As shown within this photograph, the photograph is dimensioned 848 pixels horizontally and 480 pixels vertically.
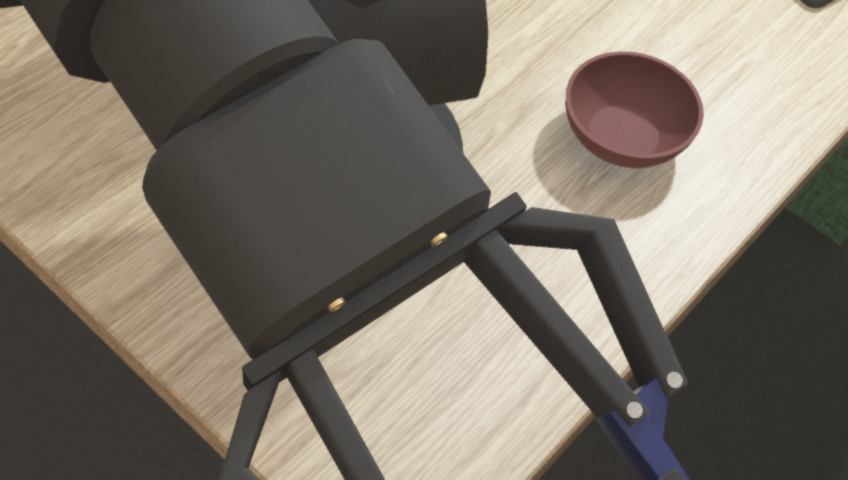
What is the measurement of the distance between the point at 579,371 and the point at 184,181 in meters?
0.121

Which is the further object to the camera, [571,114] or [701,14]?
[701,14]

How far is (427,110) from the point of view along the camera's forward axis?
30.4 cm

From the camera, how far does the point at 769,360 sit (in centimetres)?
152.9

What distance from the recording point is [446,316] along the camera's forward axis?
612 millimetres

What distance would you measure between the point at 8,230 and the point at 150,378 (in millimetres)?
128

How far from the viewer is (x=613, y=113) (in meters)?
0.702

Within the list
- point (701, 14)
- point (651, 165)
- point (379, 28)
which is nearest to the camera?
point (379, 28)

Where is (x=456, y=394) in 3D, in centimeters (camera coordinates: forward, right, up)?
(58.6, 1.8, -8.5)

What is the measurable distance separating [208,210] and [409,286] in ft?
0.193

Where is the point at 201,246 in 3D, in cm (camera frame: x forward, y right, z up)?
(28.3, -5.9, -0.2)

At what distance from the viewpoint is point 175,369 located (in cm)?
58.2

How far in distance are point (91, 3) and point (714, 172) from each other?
0.481 m

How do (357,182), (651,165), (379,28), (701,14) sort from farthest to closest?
(701,14)
(651,165)
(379,28)
(357,182)

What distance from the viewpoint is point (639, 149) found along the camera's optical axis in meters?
0.687

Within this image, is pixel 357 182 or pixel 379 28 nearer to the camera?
pixel 357 182

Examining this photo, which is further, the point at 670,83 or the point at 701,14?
the point at 701,14

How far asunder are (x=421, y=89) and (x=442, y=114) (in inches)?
4.80

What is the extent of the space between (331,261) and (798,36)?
0.583 meters

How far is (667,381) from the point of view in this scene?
29.7 cm

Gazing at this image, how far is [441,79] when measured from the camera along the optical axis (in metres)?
0.525

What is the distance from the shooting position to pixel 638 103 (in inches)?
27.77

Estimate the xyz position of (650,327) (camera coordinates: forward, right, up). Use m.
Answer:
(0.302, 0.065, -0.025)
